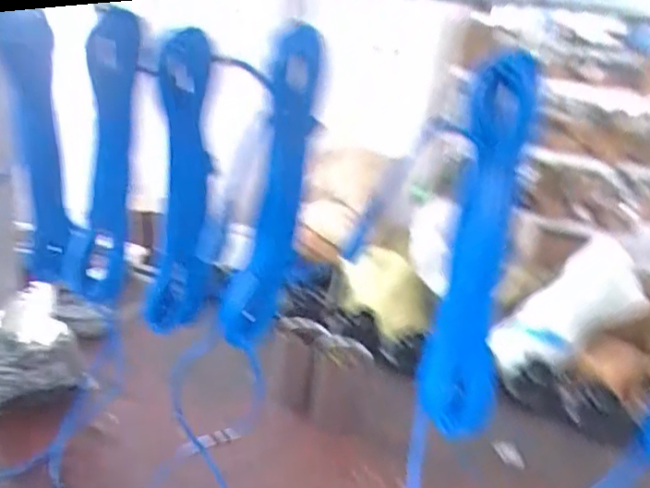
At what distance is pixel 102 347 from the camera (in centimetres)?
129.5

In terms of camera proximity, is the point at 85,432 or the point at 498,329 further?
the point at 498,329

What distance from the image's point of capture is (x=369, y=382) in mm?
1210

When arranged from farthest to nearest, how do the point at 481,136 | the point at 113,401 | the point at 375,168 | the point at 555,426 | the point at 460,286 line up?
the point at 375,168
the point at 555,426
the point at 113,401
the point at 460,286
the point at 481,136

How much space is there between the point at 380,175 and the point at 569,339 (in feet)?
3.165

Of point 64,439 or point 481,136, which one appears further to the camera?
point 64,439

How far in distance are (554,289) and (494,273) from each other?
2.091 meters

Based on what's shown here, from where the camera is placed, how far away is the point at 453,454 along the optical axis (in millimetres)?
1008

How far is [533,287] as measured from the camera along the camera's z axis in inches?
104.40

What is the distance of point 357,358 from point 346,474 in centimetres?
19.9

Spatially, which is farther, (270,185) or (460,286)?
(270,185)

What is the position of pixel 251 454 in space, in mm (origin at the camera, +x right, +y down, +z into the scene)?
(-119, 340, 1095)

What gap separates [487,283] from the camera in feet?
2.187

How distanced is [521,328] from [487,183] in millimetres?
2220

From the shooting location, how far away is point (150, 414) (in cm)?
115.4

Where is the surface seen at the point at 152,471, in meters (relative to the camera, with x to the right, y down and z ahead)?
(-0.252, 0.334, 0.987)

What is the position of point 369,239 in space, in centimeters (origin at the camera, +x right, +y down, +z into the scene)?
(18.8, -1.8, 288.2)

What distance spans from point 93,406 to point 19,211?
0.382 meters

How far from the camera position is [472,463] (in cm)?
104.4

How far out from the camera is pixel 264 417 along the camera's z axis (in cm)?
109.9

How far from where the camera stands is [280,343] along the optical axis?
123.5 centimetres

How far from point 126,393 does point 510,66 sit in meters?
0.882

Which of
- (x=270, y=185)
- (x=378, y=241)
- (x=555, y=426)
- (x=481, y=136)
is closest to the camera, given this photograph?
(x=481, y=136)
